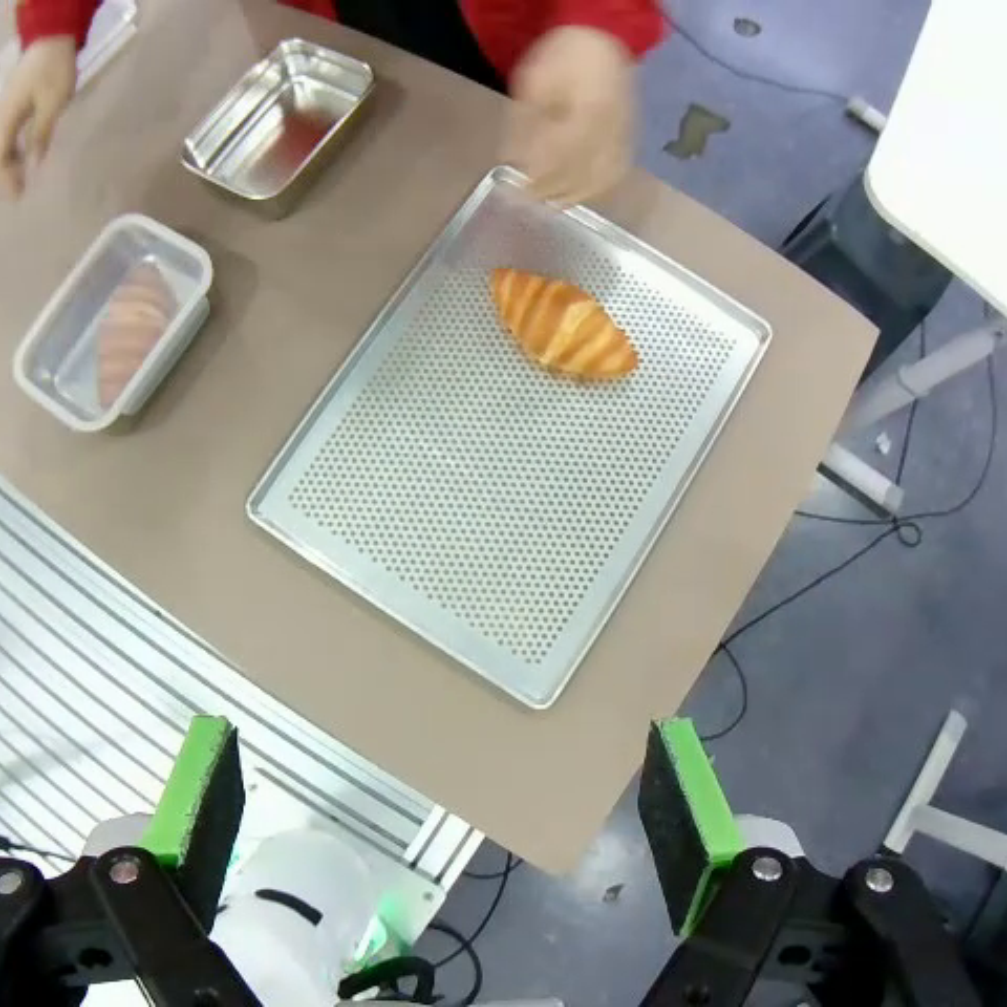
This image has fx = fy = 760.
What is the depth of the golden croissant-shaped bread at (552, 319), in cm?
66.4
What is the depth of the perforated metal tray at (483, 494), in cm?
66.3
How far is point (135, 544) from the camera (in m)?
0.640
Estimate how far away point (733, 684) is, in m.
1.502
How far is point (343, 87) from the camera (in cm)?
68.6
